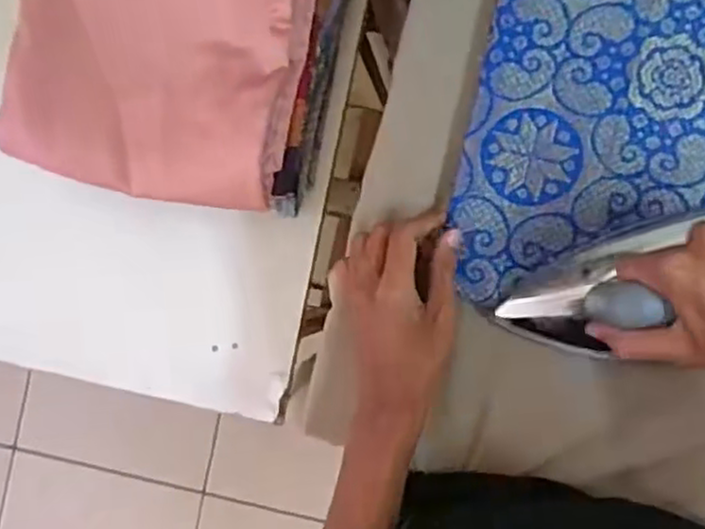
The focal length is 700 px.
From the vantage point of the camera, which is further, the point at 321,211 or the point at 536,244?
the point at 321,211

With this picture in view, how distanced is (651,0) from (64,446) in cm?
137.5

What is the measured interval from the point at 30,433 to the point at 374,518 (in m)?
1.22

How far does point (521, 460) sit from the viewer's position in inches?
19.85

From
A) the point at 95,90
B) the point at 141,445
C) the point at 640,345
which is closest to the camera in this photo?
the point at 640,345

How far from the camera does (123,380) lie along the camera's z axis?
69.3 centimetres

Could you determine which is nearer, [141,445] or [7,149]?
[7,149]

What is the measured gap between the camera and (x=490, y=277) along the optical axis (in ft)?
1.63

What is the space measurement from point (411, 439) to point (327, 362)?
0.324ft

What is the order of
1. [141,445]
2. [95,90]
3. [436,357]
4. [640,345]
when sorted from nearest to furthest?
[640,345], [436,357], [95,90], [141,445]

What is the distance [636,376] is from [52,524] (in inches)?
52.23

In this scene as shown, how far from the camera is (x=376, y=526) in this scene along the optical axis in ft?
1.42

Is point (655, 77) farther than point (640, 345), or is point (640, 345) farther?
point (655, 77)

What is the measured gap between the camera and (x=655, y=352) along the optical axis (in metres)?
0.40

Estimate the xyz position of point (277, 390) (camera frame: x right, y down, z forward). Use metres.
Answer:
(-0.070, 0.118, 0.662)

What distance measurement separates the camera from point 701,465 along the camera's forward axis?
510 mm

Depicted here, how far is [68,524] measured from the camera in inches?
57.43

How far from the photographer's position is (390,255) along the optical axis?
0.47 meters

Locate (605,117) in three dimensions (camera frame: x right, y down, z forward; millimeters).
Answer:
(179, -103, 488)

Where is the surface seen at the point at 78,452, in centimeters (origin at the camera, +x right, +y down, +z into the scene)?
(-56.1, 38.6, 146.6)

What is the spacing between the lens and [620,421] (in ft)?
1.66

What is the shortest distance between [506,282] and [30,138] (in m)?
0.43

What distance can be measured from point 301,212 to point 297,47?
14.8 cm
